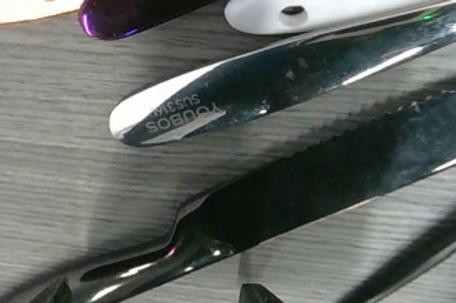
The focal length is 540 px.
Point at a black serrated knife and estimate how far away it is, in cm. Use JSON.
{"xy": [426, 137], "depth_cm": 11.9}
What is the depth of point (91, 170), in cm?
14.1
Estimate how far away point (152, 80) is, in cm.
12.5
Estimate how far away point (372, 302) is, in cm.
15.1
